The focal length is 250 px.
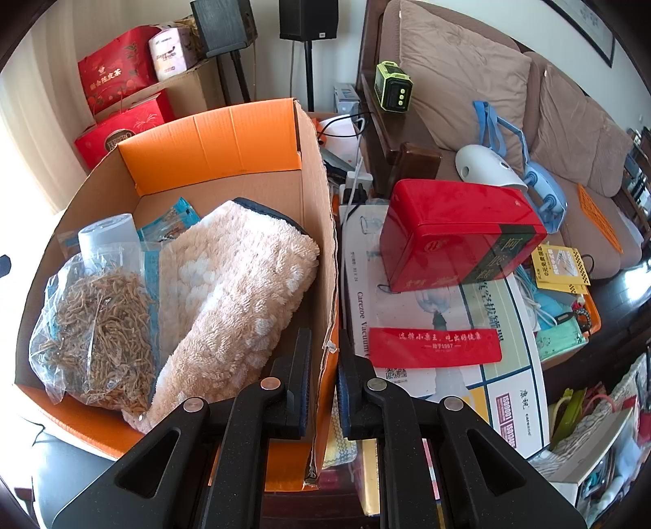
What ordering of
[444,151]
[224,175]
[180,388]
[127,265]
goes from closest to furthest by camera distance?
[180,388] < [127,265] < [224,175] < [444,151]

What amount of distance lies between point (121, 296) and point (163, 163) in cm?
20.6

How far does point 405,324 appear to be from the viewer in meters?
0.276

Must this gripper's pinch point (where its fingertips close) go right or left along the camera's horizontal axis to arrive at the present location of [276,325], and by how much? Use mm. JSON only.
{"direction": "left", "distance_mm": 24}

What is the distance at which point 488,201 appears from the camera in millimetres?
225

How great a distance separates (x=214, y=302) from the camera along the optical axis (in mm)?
125

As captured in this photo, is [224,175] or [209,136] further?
[224,175]

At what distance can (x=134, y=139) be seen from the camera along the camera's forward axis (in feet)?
0.688

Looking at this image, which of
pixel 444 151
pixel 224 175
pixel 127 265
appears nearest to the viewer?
pixel 127 265

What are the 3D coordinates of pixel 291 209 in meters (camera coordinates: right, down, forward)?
(-0.028, -0.063, 0.250)

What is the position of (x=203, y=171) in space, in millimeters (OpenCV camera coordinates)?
(-145, -122, 270)

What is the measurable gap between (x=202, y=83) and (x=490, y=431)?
81.9cm

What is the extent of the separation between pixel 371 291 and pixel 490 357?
0.582ft

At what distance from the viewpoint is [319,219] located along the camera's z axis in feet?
0.506

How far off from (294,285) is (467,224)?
0.593ft

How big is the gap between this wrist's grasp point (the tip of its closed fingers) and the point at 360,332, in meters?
0.151

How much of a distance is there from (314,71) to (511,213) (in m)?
0.953

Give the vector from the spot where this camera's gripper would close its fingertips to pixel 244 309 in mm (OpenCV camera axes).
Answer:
(-39, -17, -8)

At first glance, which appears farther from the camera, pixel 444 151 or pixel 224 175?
pixel 444 151

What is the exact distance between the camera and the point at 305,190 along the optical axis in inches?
9.53

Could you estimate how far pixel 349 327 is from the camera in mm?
277

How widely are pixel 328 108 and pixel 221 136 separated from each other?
2.924 feet

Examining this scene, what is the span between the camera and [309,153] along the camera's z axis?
0.633 feet

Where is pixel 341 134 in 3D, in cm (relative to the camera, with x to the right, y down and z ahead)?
(6.0, -38.5, 63.3)

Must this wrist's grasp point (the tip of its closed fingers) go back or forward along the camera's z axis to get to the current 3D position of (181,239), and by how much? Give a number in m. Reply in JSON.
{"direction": "forward", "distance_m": 0.065}

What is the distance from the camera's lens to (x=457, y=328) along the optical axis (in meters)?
0.272

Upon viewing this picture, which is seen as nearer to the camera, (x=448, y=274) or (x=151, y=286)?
(x=151, y=286)
